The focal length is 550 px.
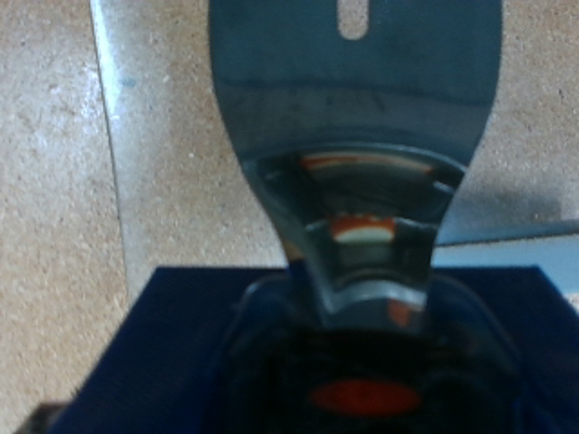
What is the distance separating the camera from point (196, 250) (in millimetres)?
255

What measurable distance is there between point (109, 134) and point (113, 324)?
88 mm

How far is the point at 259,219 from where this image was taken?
0.840 feet

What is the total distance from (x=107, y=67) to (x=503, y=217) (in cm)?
19.4

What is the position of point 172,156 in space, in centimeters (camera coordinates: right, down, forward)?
(-5.6, -2.6, 24.6)

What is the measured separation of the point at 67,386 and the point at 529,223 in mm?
233

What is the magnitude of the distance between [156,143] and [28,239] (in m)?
0.071

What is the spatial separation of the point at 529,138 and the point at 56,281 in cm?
22.8

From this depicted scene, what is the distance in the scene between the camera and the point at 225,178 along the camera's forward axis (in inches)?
9.86

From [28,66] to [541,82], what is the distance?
0.227m

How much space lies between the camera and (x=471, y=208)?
0.873 ft

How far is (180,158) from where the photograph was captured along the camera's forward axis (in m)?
0.246

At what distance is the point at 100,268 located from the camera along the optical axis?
9.95 inches

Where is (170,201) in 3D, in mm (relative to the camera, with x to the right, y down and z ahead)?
(-58, -6, 250)

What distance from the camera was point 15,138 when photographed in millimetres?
239

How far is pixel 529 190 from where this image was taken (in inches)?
10.52

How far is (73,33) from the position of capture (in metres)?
0.233

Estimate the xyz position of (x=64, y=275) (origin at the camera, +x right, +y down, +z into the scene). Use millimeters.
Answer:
(-106, 27, 252)
